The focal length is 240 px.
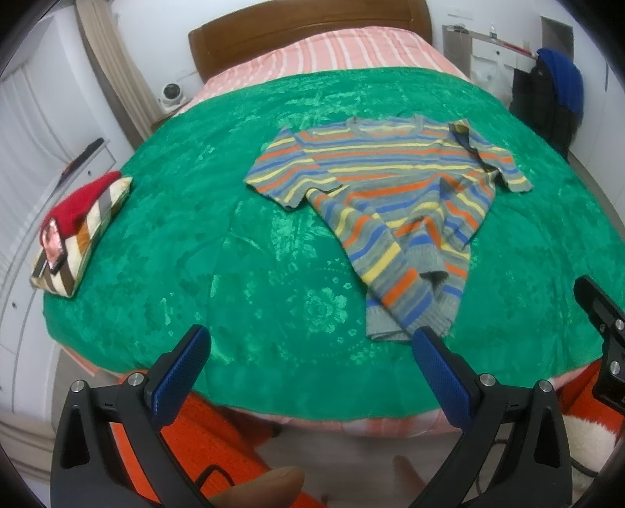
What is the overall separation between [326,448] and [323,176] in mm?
745

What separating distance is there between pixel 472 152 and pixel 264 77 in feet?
3.927

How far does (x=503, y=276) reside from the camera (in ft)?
0.708

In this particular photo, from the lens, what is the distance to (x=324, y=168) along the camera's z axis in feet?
1.237

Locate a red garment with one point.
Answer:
(78, 203)

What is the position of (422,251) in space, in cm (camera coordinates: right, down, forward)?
(10.2, -0.6, 20.6)

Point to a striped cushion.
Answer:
(78, 242)

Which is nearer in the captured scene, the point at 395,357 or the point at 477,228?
the point at 395,357

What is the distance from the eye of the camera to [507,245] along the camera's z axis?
9.21 inches

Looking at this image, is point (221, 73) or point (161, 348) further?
point (221, 73)

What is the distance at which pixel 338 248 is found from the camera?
277mm

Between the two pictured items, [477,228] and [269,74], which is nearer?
[477,228]

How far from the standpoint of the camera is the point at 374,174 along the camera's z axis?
1.132 feet

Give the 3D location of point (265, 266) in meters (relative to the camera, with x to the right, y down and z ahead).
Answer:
(-0.057, 0.011, 0.284)

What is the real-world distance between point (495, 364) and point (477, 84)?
5.837 ft

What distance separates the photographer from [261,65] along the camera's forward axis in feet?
4.013

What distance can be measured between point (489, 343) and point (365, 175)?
286 millimetres

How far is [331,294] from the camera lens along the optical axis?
0.250 m

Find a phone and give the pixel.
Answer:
[53,244]

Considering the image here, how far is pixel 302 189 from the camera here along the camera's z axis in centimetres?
32.7
